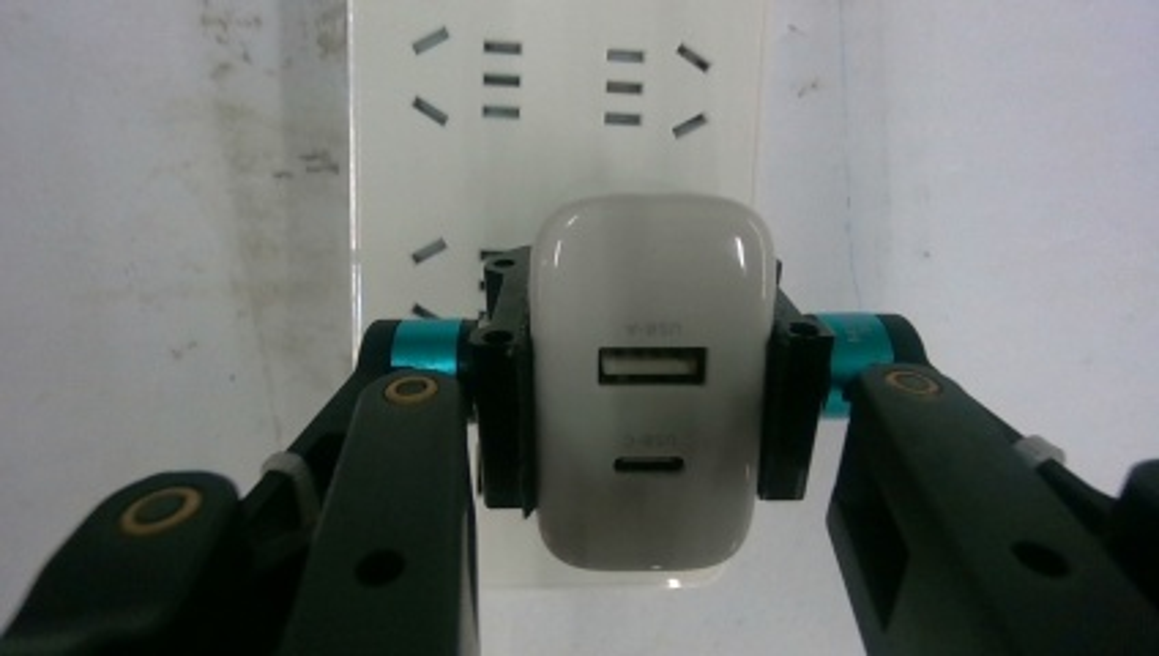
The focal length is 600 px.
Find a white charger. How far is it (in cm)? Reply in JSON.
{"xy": [654, 266], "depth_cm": 8.6}
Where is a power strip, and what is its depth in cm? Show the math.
Pixel: (534, 102)
Edges: (353, 164), (755, 164)
Apparent size = 755 − 353 = 402 px
Physical size ≈ 8.3 cm
Distance = focal length × physical size / apparent size = 600 × 8.3 / 402 = 12.4 cm
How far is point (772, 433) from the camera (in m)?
0.091
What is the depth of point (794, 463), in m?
0.092
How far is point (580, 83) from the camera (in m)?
0.121
